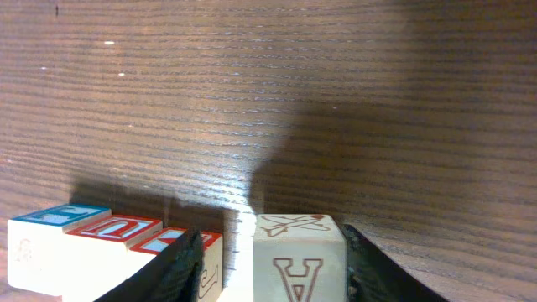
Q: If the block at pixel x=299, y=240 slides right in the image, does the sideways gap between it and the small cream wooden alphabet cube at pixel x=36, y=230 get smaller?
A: no
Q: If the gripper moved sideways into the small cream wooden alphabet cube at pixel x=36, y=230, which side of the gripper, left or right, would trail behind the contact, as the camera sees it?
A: right
